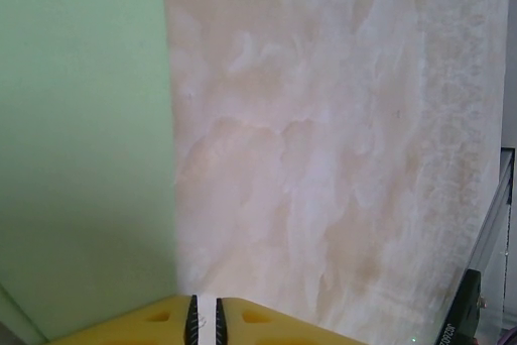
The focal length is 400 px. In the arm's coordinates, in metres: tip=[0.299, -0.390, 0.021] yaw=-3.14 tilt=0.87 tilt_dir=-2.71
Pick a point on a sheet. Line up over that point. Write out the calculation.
Sheet: at (37, 127)
Spot straight below the gripper: (184, 305)
Gap right in the image ≈ -0.035 m
Gap up in the image ≈ 0.045 m
Image right, in the arm's axes = (cos(yaw), sin(yaw)) = (cos(-3.14), sin(-3.14)) = (-1.000, -0.002)
Image up, in the arm's axes = (-sin(yaw), cos(yaw)) = (0.002, -1.000)
Move = gap right × image right + gap up × image up = -0.035 × (-1.000, -0.002) + 0.045 × (0.002, -1.000) = (0.035, -0.045) m
Target = tip + move = (0.299, -0.390) + (0.035, -0.045) = (0.334, -0.435) m
Length of the move = √(0.035² + (-0.045)²) = 0.057 m
Lined up before the move (within 0.02 m)? 0.057 ≥ 0.02, so no
